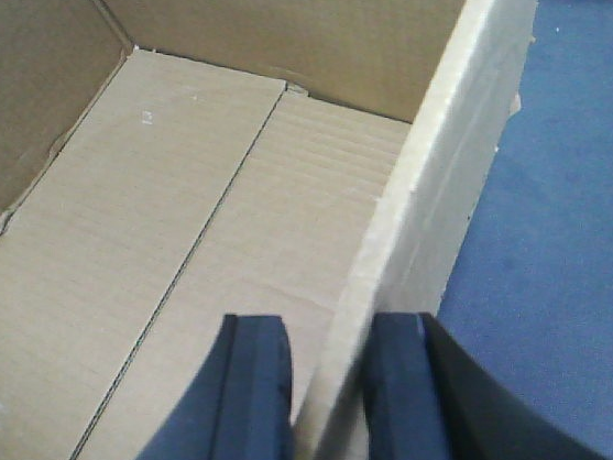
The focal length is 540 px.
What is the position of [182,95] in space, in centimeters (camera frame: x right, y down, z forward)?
(-10.4, -11.3, 45.4)

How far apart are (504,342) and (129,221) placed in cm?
34.4

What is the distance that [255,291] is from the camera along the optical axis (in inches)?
12.21

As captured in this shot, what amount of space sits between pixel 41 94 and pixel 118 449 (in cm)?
26.8

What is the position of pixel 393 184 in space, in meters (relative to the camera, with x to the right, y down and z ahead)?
(0.018, -0.009, 0.109)

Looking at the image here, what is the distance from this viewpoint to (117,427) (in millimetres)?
294

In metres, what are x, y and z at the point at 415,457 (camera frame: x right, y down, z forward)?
(0.015, 0.031, 0.076)

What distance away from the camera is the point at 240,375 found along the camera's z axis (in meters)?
0.090

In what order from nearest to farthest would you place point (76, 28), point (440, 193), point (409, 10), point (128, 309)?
point (440, 193) < point (409, 10) < point (128, 309) < point (76, 28)

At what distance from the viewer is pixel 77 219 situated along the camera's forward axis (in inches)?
15.10

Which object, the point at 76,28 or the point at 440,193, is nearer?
the point at 440,193

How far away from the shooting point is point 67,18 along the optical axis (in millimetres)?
402

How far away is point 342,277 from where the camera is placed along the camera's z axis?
1.012 ft

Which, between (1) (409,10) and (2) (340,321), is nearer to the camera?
(2) (340,321)

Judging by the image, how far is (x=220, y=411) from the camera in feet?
0.268

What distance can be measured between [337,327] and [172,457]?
1.54 inches

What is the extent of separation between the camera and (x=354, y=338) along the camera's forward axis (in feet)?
0.329

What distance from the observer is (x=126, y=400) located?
29.9 cm

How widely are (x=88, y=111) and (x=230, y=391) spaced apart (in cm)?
47.5

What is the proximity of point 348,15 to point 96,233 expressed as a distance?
0.705 ft

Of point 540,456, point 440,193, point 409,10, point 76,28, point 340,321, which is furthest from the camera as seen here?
point 76,28

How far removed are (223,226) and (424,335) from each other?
0.252 m
